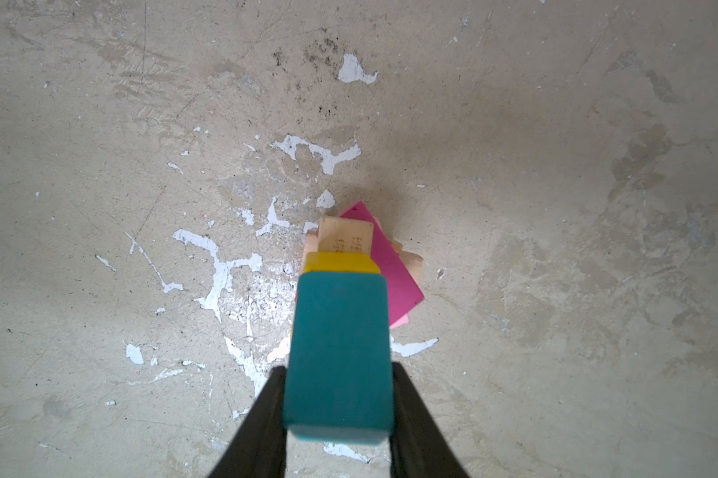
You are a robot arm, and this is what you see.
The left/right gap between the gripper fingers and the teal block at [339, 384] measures 0.002 meters right.
